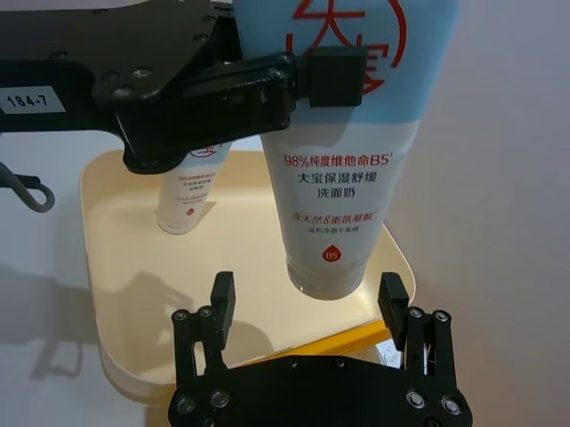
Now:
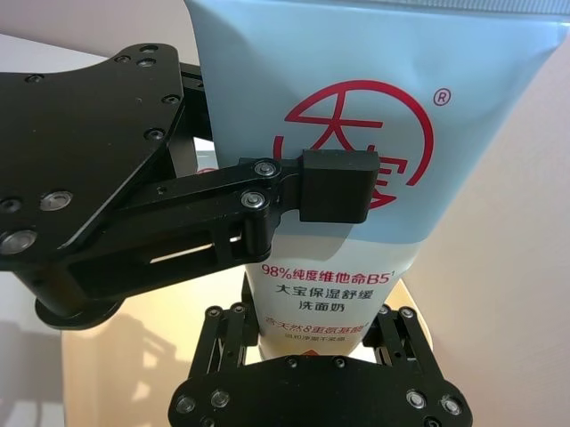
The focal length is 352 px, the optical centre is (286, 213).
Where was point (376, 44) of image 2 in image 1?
out of view
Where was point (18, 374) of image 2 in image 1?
[58, 320]
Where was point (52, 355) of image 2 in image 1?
[86, 305]
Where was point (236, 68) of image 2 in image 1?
out of view
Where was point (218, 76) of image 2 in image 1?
out of view
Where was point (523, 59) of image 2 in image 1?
out of view
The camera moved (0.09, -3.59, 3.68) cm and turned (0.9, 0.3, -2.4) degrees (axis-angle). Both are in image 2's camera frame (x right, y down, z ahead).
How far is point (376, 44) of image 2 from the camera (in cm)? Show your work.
Same point in image 1: out of view, so can't triangulate
Estimated depth ≈ 7.3 cm
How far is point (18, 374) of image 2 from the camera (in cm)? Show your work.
Same point in image 1: (58, 320)
Lens distortion: small
Corrected for the turn = (58, 320) rotated by (-0.9, -0.3, 2.4) degrees = (50, 317)
Disparity in y = 317 - 374 = -57 px
Pixels from centre = 317 - 213 = 104 px
Depth = (focal length * move down - pixels from centre * move ahead) / disparity = (352 * (-3.59) - 104 * 3.68) / (-57) = (-1263.68 - 382.72) / (-57) = -1646.4 / (-57) = 28.9 cm
